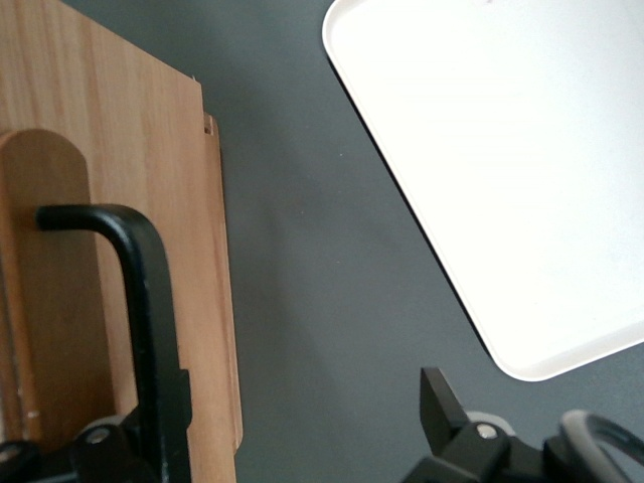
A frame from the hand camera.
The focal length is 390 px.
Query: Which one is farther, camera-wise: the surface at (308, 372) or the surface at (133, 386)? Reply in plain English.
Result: Out of the surface at (308, 372) and the surface at (133, 386), the one further from the camera is the surface at (308, 372).
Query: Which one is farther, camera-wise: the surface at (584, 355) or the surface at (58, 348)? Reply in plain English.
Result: Out of the surface at (584, 355) and the surface at (58, 348), the one further from the camera is the surface at (584, 355).
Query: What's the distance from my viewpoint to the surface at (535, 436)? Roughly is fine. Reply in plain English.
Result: From the lens, the surface at (535, 436) is about 36 centimeters away.
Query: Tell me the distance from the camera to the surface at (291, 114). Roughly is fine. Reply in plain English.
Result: The surface at (291, 114) is at a depth of 37 centimeters.
